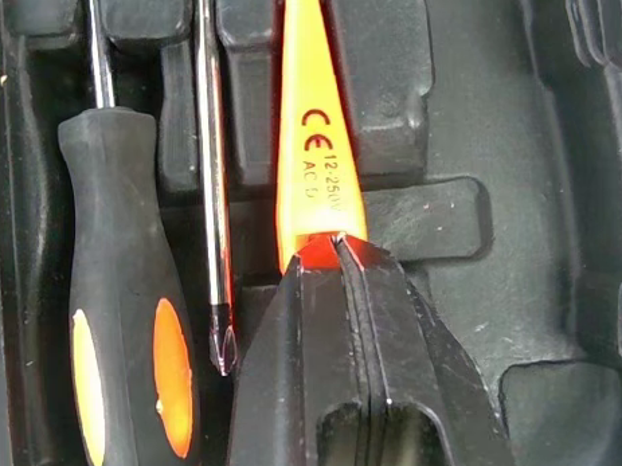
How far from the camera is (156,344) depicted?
10.2 cm

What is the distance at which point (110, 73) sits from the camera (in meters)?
0.109

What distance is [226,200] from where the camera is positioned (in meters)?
0.111

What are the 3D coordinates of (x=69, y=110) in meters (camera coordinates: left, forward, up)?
(0.051, 0.111, 0.026)

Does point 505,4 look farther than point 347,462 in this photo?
Yes

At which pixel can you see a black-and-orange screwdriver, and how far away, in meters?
(125, 360), 0.099 meters

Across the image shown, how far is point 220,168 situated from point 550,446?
0.095m

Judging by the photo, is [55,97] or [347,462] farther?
[55,97]

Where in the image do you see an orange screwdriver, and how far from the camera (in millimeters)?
[313,133], 102 millimeters

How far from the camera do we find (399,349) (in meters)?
0.065

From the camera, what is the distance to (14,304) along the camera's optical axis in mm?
100

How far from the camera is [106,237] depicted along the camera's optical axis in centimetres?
10.2

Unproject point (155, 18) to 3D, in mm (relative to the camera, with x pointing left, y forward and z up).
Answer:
(31, 105, 43)

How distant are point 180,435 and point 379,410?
58 millimetres

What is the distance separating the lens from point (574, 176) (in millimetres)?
123

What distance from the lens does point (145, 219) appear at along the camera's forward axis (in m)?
0.105
